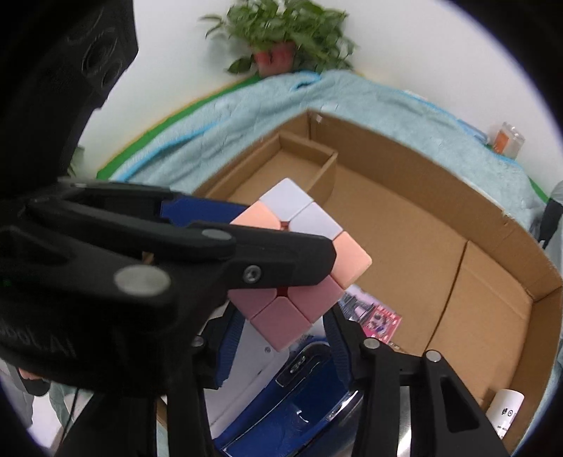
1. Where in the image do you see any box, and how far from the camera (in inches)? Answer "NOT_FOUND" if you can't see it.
[405, 225], 9.2 in
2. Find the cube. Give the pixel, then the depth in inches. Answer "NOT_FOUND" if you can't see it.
[348, 260], 4.0 in
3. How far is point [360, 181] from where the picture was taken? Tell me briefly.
About 10.8 in.
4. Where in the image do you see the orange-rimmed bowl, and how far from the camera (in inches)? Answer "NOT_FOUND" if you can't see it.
NOT_FOUND
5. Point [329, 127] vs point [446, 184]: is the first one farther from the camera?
Yes
